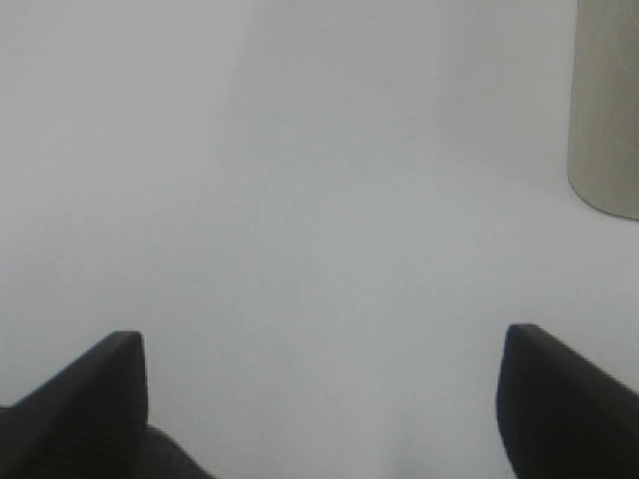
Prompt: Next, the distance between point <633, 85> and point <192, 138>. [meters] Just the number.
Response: 0.262

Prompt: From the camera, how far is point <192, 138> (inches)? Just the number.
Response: 16.1

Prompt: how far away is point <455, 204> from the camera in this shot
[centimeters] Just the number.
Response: 38.9

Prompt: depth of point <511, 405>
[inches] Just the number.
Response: 4.5

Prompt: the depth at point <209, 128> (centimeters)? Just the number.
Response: 41.2

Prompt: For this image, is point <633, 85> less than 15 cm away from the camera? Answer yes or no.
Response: no

